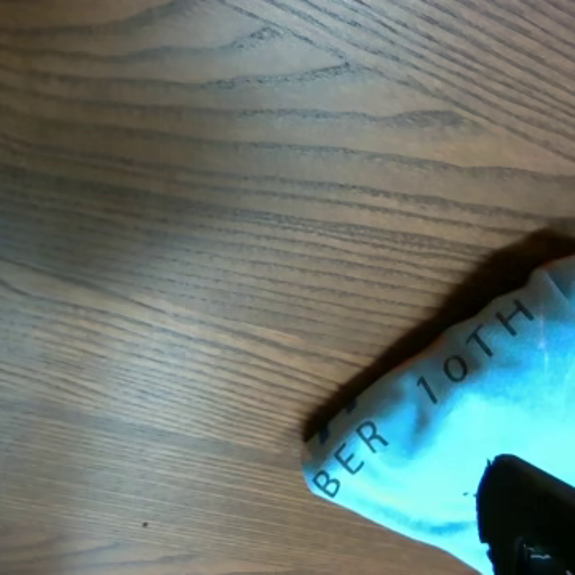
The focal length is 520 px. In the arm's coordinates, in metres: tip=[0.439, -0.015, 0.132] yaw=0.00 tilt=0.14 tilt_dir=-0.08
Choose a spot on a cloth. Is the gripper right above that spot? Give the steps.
Cloth: pixel (572, 380)
Going straight down, the gripper lands at: (191, 221)
Gap right in the picture: about 0.168 m
Gap up in the picture: about -0.067 m
Picture right, in the arm's axes = (cos(yaw), sin(yaw)) = (cos(0.00), sin(0.00)) = (1.000, 0.000)
Picture up, in the arm's axes = (-sin(yaw), cos(yaw)) = (0.000, 1.000)
Move = gap right * picture right + gap up * picture up = 0.168 * (1.000, 0.000) + (-0.067) * (0.000, 1.000) = (0.168, -0.067) m
New position = tip + move = (0.439, -0.015) + (0.168, -0.067) = (0.607, -0.082) m
Length of the move = sqrt(0.168^2 + (-0.067)^2) = 0.181 m
Lined up (within 0.02 m)? 0.181 >= 0.02, so no
